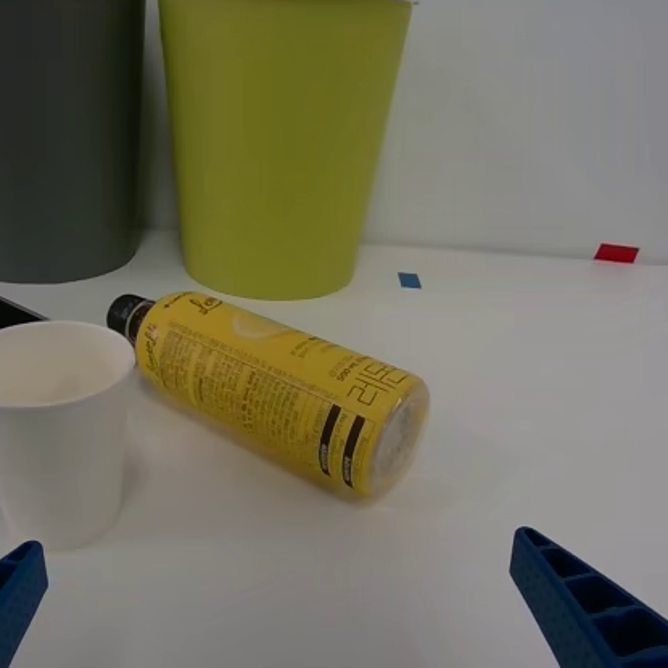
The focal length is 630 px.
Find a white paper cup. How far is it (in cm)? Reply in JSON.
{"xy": [49, 425], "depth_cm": 23.5}
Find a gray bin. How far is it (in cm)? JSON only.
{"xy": [31, 119], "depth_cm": 45.6}
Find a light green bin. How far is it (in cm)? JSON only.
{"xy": [280, 136], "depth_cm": 45.8}
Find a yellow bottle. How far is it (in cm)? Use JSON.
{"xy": [274, 388], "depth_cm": 31.2}
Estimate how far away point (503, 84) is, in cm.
60.1
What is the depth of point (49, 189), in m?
0.49
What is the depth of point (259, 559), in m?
0.28
